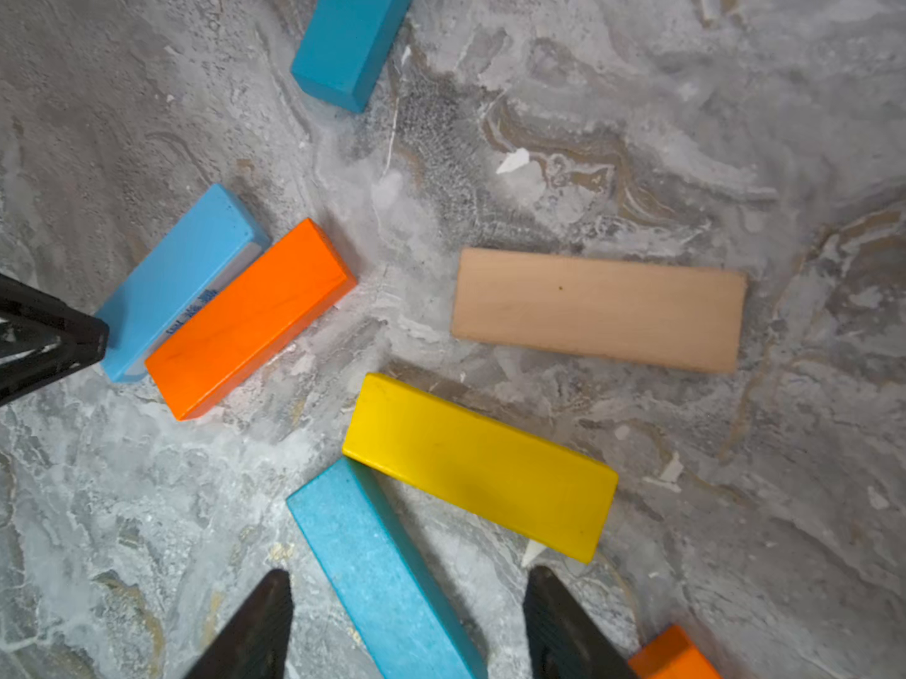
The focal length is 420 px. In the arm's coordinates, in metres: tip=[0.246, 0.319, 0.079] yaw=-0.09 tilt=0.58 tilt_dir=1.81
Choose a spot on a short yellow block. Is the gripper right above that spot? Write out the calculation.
Short yellow block: at (493, 469)
Spot straight below the gripper: (452, 511)
Error right in the image ≈ 0.015 m
Error up in the image ≈ 0.018 m
Image right, in the arm's axes = (cos(yaw), sin(yaw)) = (cos(-0.09), sin(-0.09)) = (0.996, -0.090)
Image up, in the arm's axes = (-sin(yaw), cos(yaw)) = (0.090, 0.996)
Move = error right × image right + error up × image up = 0.015 × (0.996, -0.090) + 0.018 × (0.090, 0.996) = (0.017, 0.017) m
Target = tip + move = (0.246, 0.319) + (0.017, 0.017) = (0.263, 0.336) m
Length of the move = √(0.017² + 0.017²) = 0.024 m
Lined up (within 0.02 m)? 0.024 ≥ 0.02, so no
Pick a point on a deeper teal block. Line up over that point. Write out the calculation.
Deeper teal block: at (426, 655)
Spot straight below the gripper: (452, 511)
Error right in the image ≈ -0.007 m
Error up in the image ≈ -0.042 m
Image right, in the arm's axes = (cos(yaw), sin(yaw)) = (cos(-0.09), sin(-0.09)) = (0.996, -0.090)
Image up, in the arm's axes = (-sin(yaw), cos(yaw)) = (0.090, 0.996)
Move = error right × image right + error up × image up = -0.007 × (0.996, -0.090) + (-0.042) × (0.090, 0.996) = (-0.011, -0.041) m
Target = tip + move = (0.246, 0.319) + (-0.011, -0.041) = (0.235, 0.278) m
Length of the move = √((-0.011)² + (-0.041)²) = 0.042 m
Lined up to begin with (within 0.02 m)? 0.042 ≥ 0.02, so no
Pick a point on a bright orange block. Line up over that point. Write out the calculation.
Bright orange block: at (300, 277)
Spot straight below the gripper: (452, 511)
Error right in the image ≈ -0.057 m
Error up in the image ≈ 0.083 m
Image right, in the arm's axes = (cos(yaw), sin(yaw)) = (cos(-0.09), sin(-0.09)) = (0.996, -0.090)
Image up, in the arm's axes = (-sin(yaw), cos(yaw)) = (0.090, 0.996)
Move = error right × image right + error up × image up = -0.057 × (0.996, -0.090) + 0.083 × (0.090, 0.996) = (-0.049, 0.088) m
Target = tip + move = (0.246, 0.319) + (-0.049, 0.088) = (0.197, 0.407) m
Length of the move = √((-0.049)² + 0.088²) = 0.101 m
Lined up to begin with (within 0.02 m)? 0.101 ≥ 0.02, so no
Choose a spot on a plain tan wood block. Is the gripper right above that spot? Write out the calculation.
Plain tan wood block: at (610, 308)
Spot straight below the gripper: (452, 511)
Error right in the image ≈ 0.054 m
Error up in the image ≈ 0.069 m
Image right, in the arm's axes = (cos(yaw), sin(yaw)) = (cos(-0.09), sin(-0.09)) = (0.996, -0.090)
Image up, in the arm's axes = (-sin(yaw), cos(yaw)) = (0.090, 0.996)
Move = error right × image right + error up × image up = 0.054 × (0.996, -0.090) + 0.069 × (0.090, 0.996) = (0.060, 0.064) m
Target = tip + move = (0.246, 0.319) + (0.060, 0.064) = (0.306, 0.383) m
Length of the move = √(0.060² + 0.064²) = 0.088 m
Lined up (within 0.02 m)? 0.088 ≥ 0.02, so no
